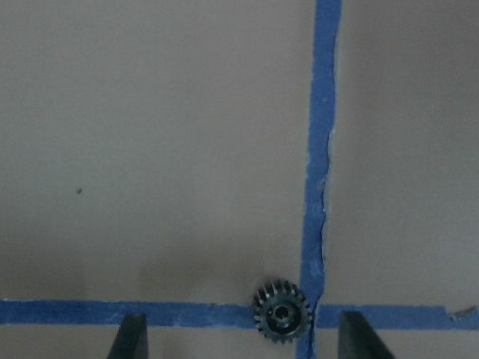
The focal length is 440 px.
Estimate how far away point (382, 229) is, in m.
0.17
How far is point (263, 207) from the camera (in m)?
0.17
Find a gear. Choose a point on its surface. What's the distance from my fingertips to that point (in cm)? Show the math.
Where the fingertips would meet: pixel (241, 331), depth ≈ 16.0 cm
Gear: pixel (282, 307), depth ≈ 17.0 cm
Ahead = object depth − fingertip depth = 17.0 − 16.0 = 1.0 cm
Right of the fingertips ≈ 1.7 cm
Down from the fingertips ≈ -0.6 cm
Distance = √(ahead² + right² + down²) = √(1.0² + 1.7² + (-0.6)²) = 2.1 cm
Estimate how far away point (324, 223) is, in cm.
17.3
